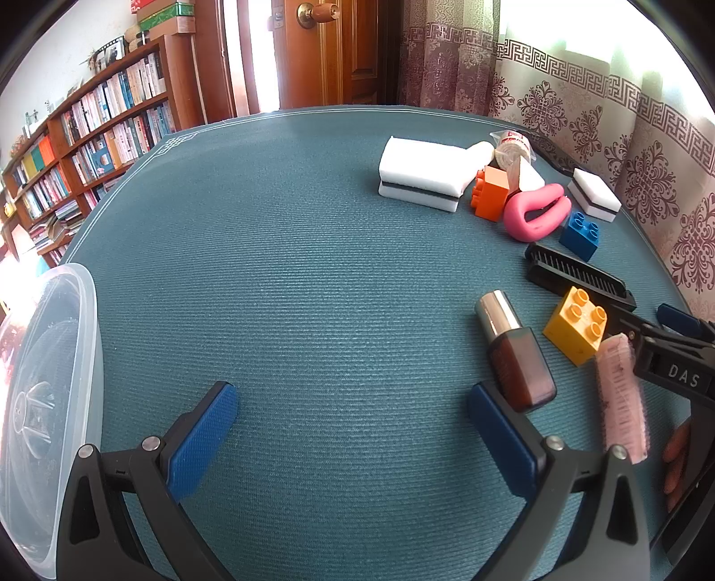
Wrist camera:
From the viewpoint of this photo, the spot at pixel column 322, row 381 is 11 cm away.
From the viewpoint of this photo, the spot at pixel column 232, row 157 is 26 cm away.
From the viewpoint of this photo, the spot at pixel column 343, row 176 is 22 cm away.
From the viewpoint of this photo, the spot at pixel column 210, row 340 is 12 cm away.
